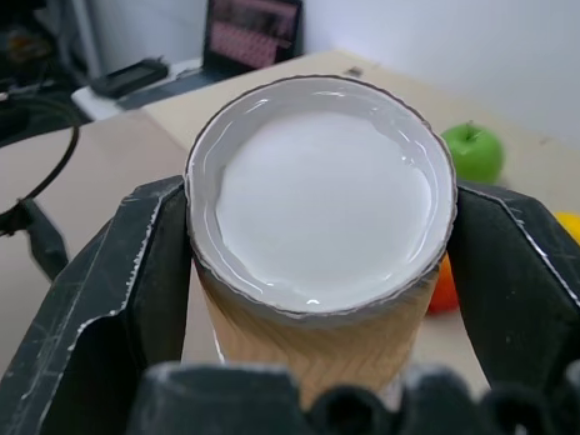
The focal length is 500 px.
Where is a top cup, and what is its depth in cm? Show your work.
Position in the image: (320, 183)
Edge pixels: (188, 204), (454, 187)
Size in the image = sqrt((454 - 188)^2 + (204 - 187)^2) = 267 px
Real size: about 5.0 cm
Distance from the camera = focal length * real size / size in the image = 500 * 5.0 / 267 = 9.4 cm
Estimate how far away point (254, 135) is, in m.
0.104
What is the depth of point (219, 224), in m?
0.095
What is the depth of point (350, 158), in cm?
10.0
